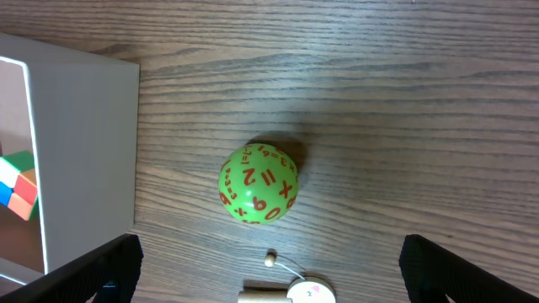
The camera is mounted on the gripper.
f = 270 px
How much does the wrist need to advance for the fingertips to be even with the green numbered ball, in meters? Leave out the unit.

0.094

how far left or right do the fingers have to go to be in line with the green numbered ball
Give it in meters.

0.006 to the left

